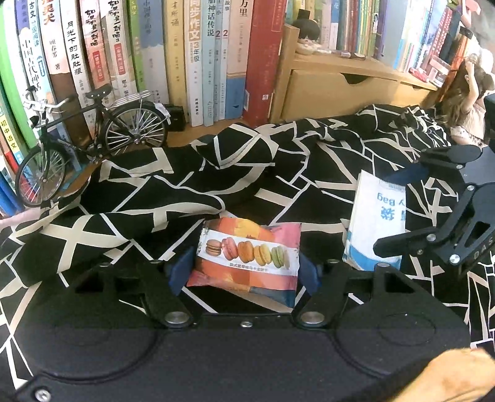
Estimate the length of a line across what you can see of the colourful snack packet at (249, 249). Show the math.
True size ≈ 3.7 cm
Edge pixels: (241, 290), (255, 223)
Size in the image = sqrt((255 - 241)^2 + (290 - 223)^2) = 68 px
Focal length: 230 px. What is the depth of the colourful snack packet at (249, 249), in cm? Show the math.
Depth = focal length * true size / size in the image = 230 * 3.7 / 68 = 12.5 cm
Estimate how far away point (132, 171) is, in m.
0.194
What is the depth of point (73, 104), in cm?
15.6
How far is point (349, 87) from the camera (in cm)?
27.0
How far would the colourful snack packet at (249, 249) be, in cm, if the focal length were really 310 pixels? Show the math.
Depth = focal length * true size / size in the image = 310 * 3.7 / 68 = 16.9 cm
